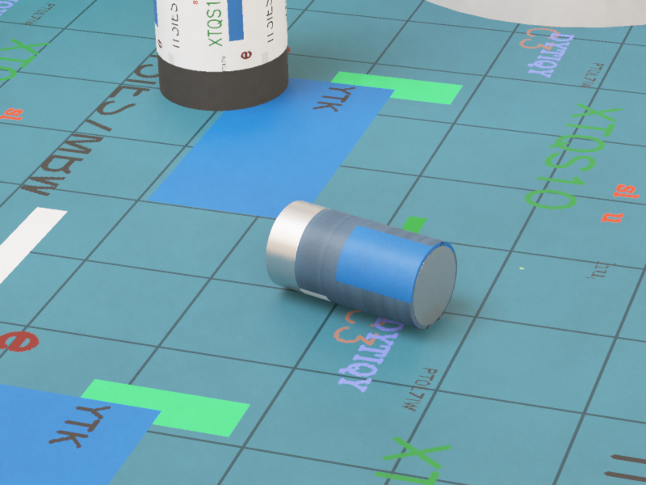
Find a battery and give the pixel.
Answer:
(362,263)

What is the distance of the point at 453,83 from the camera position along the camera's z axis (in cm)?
77.5

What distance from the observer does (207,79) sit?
29.71 inches

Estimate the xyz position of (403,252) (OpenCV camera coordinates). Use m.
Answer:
(0.023, 0.003, 0.616)

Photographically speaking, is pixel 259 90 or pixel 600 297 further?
pixel 259 90

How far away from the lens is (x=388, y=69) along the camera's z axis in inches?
31.01

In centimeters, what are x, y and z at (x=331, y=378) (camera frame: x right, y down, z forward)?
(0.2, 3.8, 60.5)

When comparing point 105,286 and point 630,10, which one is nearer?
point 105,286

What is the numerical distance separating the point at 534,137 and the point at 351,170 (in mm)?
66

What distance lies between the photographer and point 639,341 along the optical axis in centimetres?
61.8

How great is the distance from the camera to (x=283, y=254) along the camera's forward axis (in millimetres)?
633

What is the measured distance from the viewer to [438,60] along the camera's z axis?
2.603 feet

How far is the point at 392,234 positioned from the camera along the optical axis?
0.623 meters

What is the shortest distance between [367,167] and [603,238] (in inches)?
3.49

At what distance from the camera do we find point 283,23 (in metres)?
0.763

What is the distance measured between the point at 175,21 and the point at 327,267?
158mm

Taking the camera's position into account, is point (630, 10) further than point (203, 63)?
Yes

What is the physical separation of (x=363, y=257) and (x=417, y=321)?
0.024m
